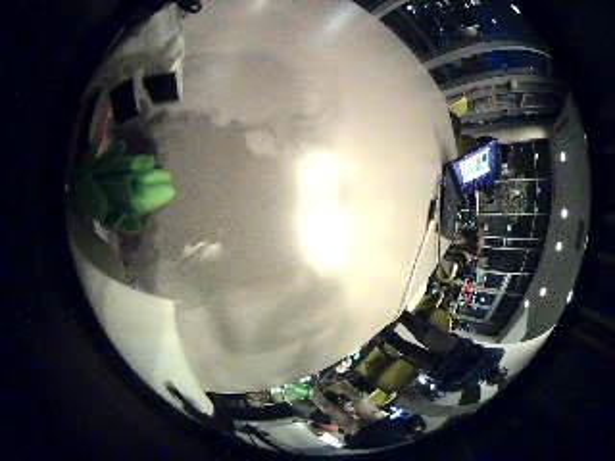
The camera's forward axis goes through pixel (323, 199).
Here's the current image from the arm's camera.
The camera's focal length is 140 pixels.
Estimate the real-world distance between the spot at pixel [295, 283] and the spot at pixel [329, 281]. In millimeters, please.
46 mm

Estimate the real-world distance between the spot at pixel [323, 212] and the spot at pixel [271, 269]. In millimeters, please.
80 mm

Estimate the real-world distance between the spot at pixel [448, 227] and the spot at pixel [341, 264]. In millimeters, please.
561 mm

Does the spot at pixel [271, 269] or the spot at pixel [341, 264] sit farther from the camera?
The spot at pixel [341, 264]

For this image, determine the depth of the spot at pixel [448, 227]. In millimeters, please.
461 mm

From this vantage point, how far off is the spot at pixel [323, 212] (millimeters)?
156 mm

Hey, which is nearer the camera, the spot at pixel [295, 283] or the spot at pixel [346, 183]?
The spot at pixel [295, 283]

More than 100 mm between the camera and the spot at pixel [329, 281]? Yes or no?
Yes

